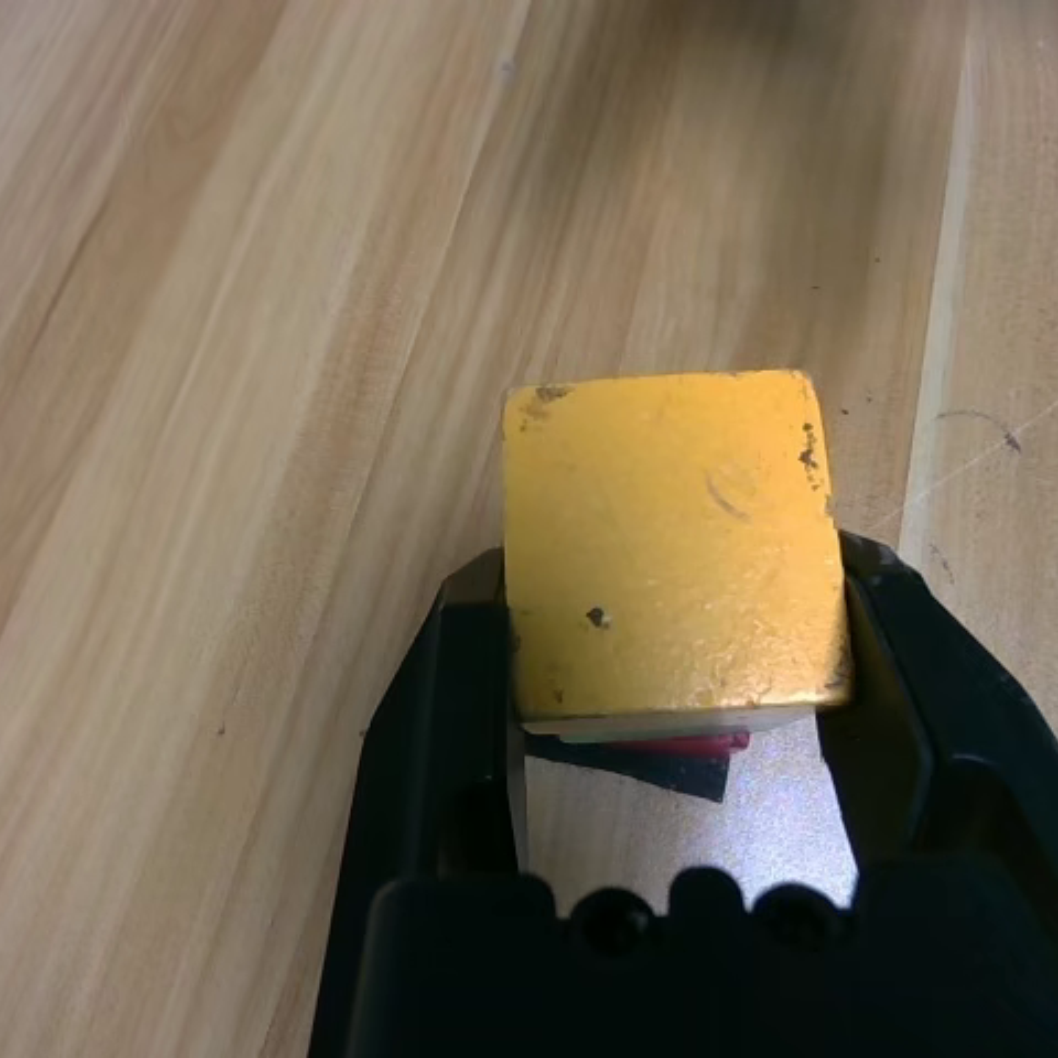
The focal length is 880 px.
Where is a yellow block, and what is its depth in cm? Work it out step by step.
Location: (677, 543)
Endpoints: (506, 567), (838, 544)
Span in the image = sqrt((838 - 506)**2 + (567 - 544)**2) = 333 px
Actual span ~ 4.0 cm
Distance = focal length * actual span / span in the image = 880 * 4.0 / 333 = 10.6 cm
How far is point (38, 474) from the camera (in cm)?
23.7
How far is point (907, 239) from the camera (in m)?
0.247
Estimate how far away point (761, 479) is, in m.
0.107
